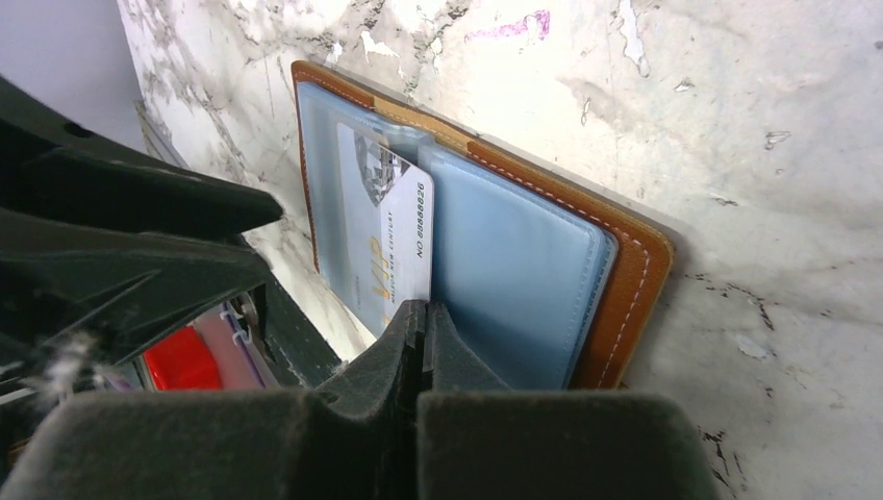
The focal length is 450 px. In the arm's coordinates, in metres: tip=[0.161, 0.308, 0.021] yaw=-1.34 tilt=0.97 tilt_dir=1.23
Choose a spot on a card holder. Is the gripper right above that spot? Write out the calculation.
Card holder: pixel (645, 252)
Spot straight below the gripper: (450, 300)
Offset right in the picture ≈ 0.067 m
Offset up in the picture ≈ 0.042 m
Picture right, in the arm's axes = (cos(yaw), sin(yaw)) = (cos(-1.34), sin(-1.34)) = (0.229, -0.973)
Picture up, in the arm's axes = (-sin(yaw), cos(yaw)) = (0.973, 0.229)
Move = offset right × picture right + offset up × picture up = 0.067 × (0.229, -0.973) + 0.042 × (0.973, 0.229) = (0.056, -0.056) m
New position = tip + move = (0.161, 0.308) + (0.056, -0.056) = (0.217, 0.252) m
Length of the move = √(0.056² + (-0.056)²) = 0.079 m
Lined up (within 0.02 m)? 0.079 ≥ 0.02, so no
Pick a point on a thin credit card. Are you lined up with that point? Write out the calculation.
Thin credit card: pixel (387, 192)
Spot straight below the gripper: (450, 300)
Offset right in the picture ≈ -0.015 m
Offset up in the picture ≈ 0.037 m
Picture right, in the arm's axes = (cos(yaw), sin(yaw)) = (cos(-1.34), sin(-1.34)) = (0.229, -0.973)
Picture up, in the arm's axes = (-sin(yaw), cos(yaw)) = (0.973, 0.229)
Move = offset right × picture right + offset up × picture up = -0.015 × (0.229, -0.973) + 0.037 × (0.973, 0.229) = (0.033, 0.023) m
New position = tip + move = (0.161, 0.308) + (0.033, 0.023) = (0.194, 0.331) m
Length of the move = √(0.033² + 0.023²) = 0.040 m
Lined up (within 0.02 m)? 0.040 ≥ 0.02, so no
